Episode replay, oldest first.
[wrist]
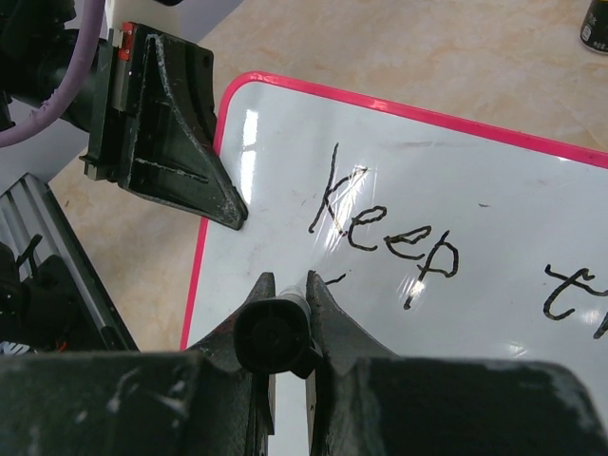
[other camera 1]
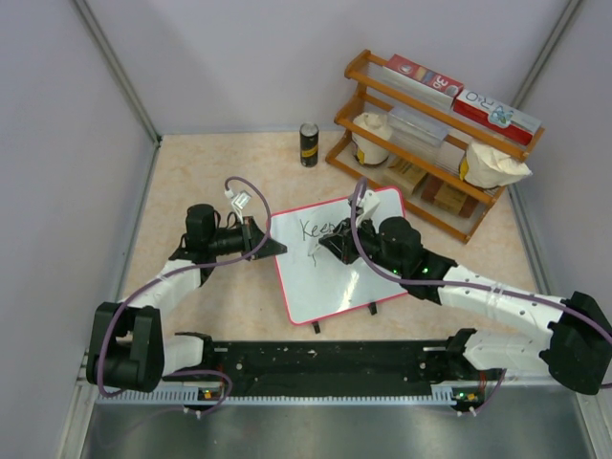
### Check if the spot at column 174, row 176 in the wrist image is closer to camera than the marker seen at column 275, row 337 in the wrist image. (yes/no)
no

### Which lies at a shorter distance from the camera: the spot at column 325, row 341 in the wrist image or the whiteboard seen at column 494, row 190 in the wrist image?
the spot at column 325, row 341 in the wrist image

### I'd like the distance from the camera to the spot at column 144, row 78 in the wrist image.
21.7 centimetres

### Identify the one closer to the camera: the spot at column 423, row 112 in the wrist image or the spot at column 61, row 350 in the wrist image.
the spot at column 423, row 112 in the wrist image

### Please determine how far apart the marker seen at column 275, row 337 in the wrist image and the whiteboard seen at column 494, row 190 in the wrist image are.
13.7 centimetres

